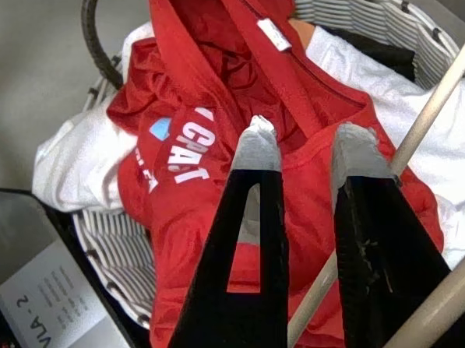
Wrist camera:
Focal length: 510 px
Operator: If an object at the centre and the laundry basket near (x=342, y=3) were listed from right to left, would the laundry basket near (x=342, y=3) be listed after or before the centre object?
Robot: before
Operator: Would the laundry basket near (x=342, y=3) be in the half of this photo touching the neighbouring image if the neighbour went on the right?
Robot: yes
